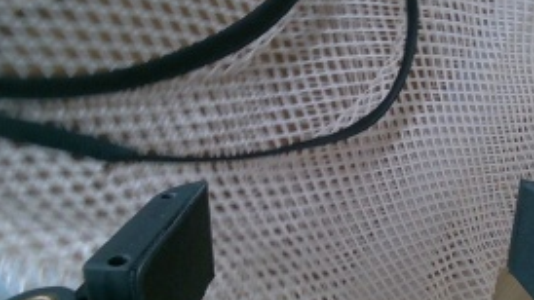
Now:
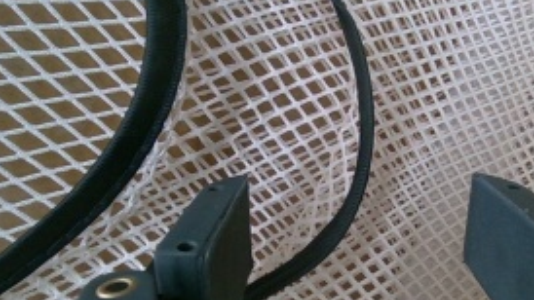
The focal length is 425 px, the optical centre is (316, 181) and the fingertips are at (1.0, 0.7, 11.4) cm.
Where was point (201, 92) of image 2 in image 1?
[293, 25]
